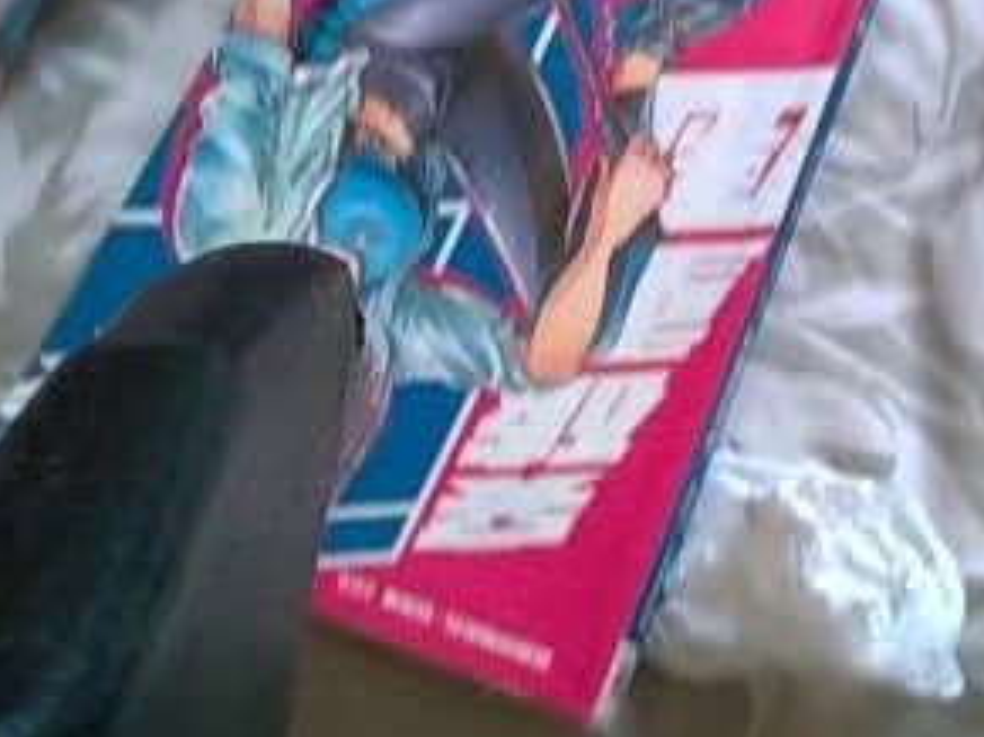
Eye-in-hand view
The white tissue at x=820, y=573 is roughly 1.7 in across.
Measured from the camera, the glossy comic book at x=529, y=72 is 13.3 in away.
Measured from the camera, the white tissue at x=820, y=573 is 11.4 in away.
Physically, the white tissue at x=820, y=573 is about 2.4 in in length.
